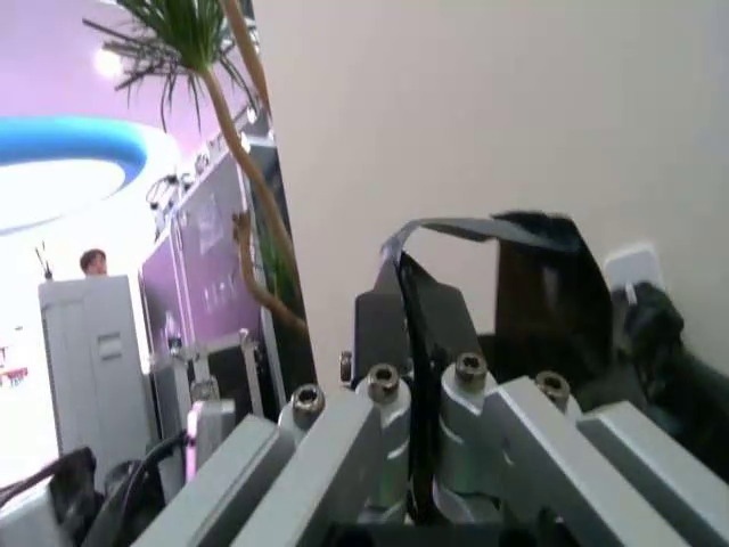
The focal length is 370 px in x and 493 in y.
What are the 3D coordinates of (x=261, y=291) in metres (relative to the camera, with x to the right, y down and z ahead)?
(-0.328, 0.043, 1.241)

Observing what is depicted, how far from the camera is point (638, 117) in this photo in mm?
394

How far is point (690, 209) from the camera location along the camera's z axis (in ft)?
1.216

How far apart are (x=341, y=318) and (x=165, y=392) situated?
789 mm

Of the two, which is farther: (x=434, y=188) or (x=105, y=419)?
(x=105, y=419)

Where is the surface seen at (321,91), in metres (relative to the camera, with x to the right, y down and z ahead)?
(-0.075, -0.273, 0.738)

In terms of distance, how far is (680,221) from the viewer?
0.377m

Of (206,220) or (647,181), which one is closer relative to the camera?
(647,181)

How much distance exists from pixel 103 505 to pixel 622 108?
3.636ft

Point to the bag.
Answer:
(411, 341)

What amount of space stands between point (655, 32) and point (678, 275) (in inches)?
7.50

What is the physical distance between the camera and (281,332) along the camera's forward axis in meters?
1.544

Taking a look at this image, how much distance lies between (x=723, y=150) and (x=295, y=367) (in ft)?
4.435

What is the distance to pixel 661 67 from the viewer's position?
1.240 ft

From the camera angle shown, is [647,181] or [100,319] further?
[100,319]

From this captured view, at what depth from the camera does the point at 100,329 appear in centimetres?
141.2

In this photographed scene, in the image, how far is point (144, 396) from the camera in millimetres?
1467

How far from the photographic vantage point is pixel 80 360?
1.361 metres
